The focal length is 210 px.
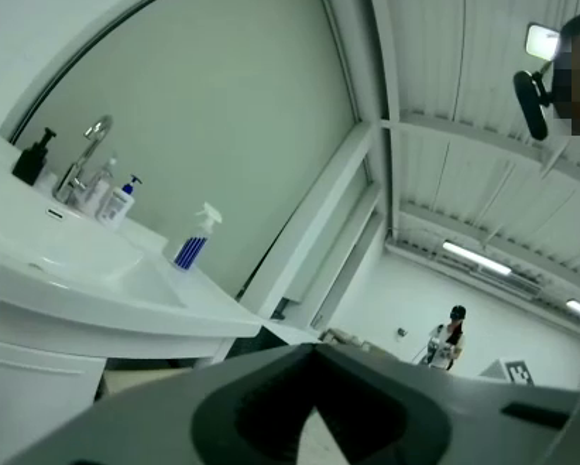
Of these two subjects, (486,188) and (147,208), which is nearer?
(147,208)

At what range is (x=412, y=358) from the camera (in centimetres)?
322.2

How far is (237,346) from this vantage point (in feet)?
3.602

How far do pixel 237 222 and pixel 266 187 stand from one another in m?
0.294

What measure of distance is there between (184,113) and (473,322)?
485.4 cm

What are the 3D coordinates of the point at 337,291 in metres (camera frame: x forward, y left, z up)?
(3.009, -0.698, -0.878)

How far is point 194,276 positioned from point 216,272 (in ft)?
2.213

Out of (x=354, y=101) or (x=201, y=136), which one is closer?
(x=201, y=136)

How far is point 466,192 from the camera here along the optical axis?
6.898ft

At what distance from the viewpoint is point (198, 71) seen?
2.550 ft

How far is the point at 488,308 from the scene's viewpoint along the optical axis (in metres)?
2.843

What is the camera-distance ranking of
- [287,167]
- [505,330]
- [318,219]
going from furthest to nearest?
[505,330] > [318,219] > [287,167]

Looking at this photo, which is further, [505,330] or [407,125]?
[505,330]

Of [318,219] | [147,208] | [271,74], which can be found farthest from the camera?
[318,219]

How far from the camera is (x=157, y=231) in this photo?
0.943m

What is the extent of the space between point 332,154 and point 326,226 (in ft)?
2.504

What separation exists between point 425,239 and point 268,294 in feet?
10.995

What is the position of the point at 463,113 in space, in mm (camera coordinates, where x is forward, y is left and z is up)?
(1376, -1482, 1070)

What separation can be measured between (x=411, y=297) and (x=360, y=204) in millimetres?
2424

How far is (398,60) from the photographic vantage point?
1.356 metres

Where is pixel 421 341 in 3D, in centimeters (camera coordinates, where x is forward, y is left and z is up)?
(327.1, -243.2, -205.8)

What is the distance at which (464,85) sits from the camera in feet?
3.839

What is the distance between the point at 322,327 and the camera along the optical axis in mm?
2869
